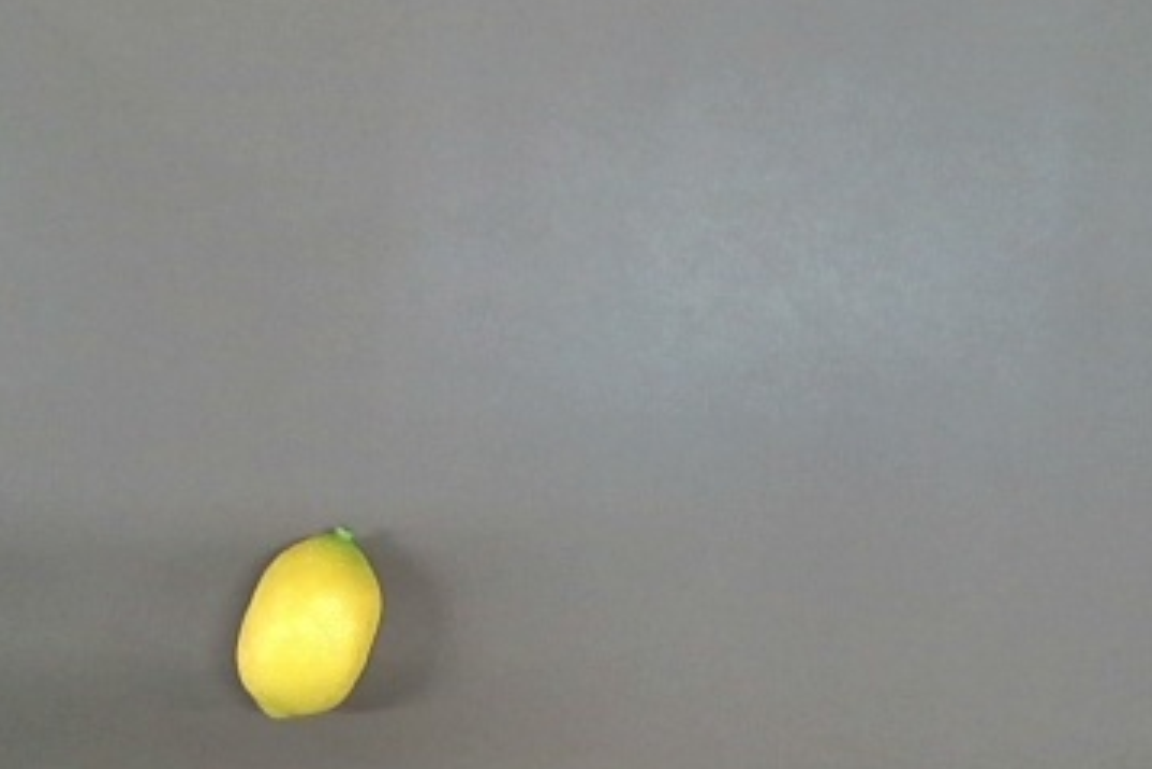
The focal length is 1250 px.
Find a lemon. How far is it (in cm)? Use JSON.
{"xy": [313, 616], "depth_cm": 56.0}
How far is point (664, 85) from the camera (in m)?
0.61
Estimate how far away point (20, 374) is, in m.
0.61
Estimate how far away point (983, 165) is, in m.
0.61
